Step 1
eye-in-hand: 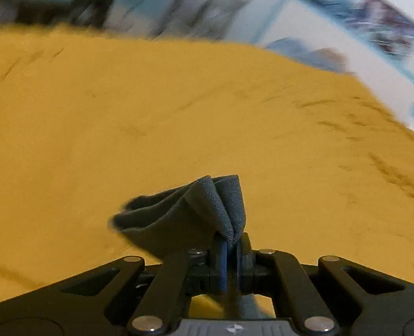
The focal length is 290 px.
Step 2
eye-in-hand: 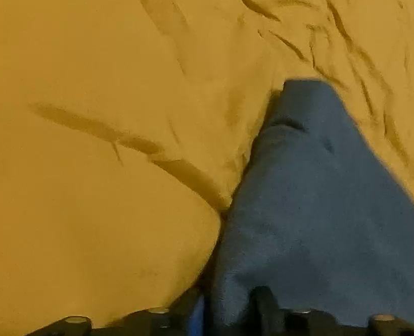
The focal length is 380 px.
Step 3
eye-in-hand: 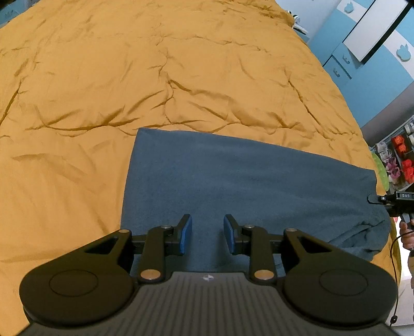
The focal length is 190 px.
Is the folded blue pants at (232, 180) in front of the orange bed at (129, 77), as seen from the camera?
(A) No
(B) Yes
B

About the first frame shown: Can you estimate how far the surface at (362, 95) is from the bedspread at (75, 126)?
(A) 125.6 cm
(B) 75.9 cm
A

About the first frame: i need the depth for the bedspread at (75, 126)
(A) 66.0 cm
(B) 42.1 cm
B

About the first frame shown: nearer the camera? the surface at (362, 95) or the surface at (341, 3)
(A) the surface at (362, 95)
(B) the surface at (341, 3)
A

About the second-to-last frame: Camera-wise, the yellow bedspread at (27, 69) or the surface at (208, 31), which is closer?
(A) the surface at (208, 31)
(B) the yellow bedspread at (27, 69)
B

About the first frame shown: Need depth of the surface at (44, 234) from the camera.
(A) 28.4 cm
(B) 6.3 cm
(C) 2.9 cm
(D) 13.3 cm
A

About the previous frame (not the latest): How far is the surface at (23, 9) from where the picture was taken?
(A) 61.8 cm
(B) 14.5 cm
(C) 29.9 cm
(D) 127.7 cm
B

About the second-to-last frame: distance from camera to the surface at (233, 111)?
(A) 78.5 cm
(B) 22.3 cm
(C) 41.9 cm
B

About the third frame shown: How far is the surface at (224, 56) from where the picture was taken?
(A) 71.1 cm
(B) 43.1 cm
B

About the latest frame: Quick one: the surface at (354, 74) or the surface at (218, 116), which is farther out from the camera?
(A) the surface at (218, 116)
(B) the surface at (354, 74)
B

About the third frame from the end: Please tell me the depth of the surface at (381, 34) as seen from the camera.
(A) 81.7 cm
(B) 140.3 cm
B

